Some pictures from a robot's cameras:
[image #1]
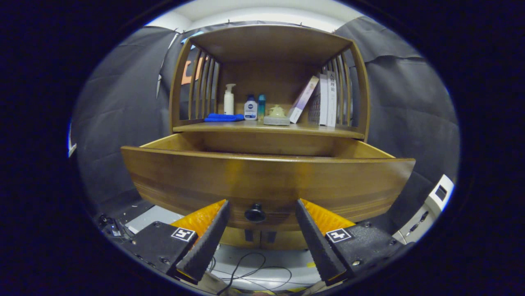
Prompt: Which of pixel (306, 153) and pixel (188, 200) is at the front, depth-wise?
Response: Pixel (188, 200)

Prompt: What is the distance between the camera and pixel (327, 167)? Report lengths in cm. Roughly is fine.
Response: ~13cm

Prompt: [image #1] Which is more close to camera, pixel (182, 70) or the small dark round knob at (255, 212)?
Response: The small dark round knob at (255, 212)

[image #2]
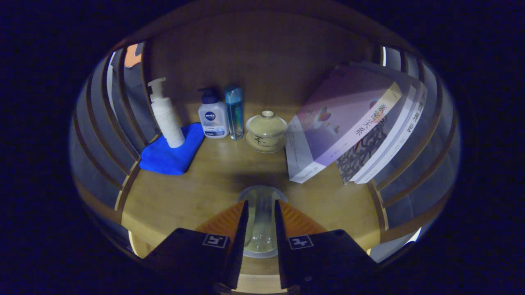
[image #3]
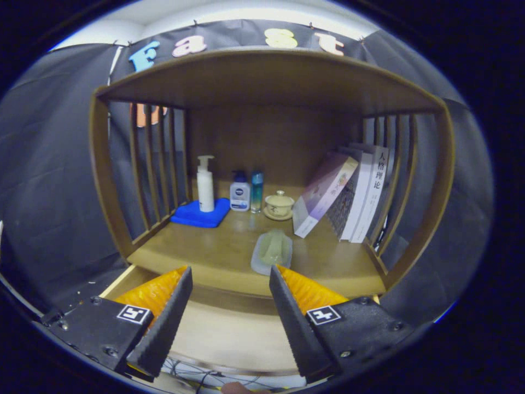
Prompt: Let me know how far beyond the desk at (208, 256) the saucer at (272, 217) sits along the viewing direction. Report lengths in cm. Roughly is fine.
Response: ~17cm

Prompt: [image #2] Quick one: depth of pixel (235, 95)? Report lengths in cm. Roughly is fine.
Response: ~21cm

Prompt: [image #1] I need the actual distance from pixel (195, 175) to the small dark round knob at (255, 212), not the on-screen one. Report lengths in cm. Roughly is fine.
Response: ~9cm

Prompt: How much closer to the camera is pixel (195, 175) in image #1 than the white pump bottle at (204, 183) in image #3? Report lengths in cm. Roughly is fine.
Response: 33cm

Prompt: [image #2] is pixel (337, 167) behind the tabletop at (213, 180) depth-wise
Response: Yes

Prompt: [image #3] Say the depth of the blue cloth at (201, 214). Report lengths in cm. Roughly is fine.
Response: ~45cm

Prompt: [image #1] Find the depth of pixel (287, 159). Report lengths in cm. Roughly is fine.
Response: ~13cm

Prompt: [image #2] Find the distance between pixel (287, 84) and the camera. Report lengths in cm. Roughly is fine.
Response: ~23cm

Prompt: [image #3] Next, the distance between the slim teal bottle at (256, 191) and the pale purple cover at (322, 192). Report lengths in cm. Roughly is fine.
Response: ~20cm

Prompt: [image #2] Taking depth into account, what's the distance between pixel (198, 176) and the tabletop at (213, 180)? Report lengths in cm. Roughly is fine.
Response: ~3cm

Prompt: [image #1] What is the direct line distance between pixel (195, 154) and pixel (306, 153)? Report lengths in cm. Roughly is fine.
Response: ~40cm

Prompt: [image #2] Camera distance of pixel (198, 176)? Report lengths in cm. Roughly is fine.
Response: ~22cm

